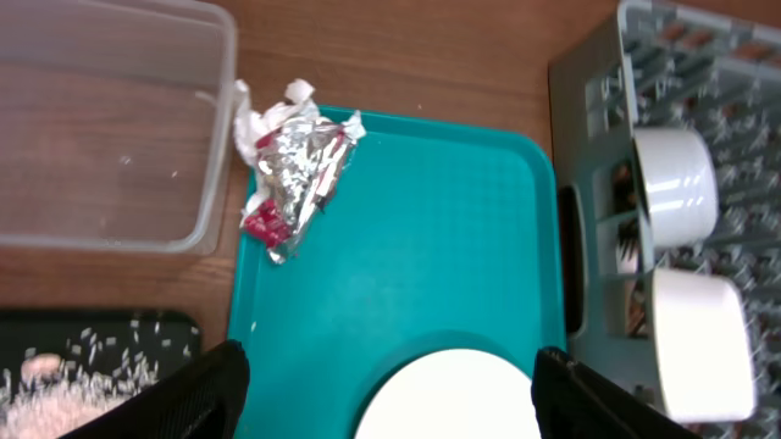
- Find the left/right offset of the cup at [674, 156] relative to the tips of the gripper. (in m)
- right: 0.227 metres
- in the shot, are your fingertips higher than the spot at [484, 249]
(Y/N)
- N
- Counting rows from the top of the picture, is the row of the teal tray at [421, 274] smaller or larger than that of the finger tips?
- smaller
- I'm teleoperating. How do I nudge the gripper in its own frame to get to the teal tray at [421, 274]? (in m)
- right: 0.028 metres; down: 0.138 metres; forward: 0.243 metres
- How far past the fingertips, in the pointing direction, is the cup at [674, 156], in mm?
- roughly 236 millimetres
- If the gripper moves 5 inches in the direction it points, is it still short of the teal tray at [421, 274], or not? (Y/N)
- Y
